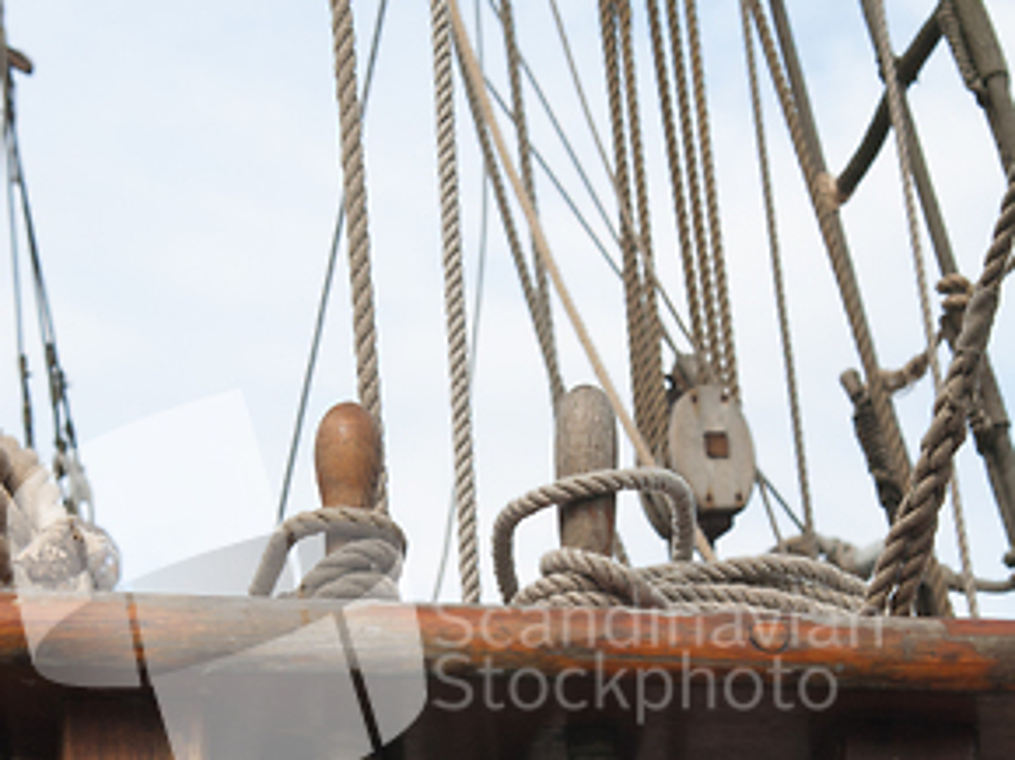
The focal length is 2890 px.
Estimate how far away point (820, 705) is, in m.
1.798
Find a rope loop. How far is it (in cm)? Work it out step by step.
Pixel: (586, 492)
Edges: (495, 534), (691, 492)
Apparent size = √((691 - 495)² + (534 - 492)²) = 200 px
True size ≈ 13.6 cm
Depth = focal length × true size / apparent size = 2890 × 13.6 / 200 = 196.5 cm
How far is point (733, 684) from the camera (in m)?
1.788
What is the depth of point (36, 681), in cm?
175.2
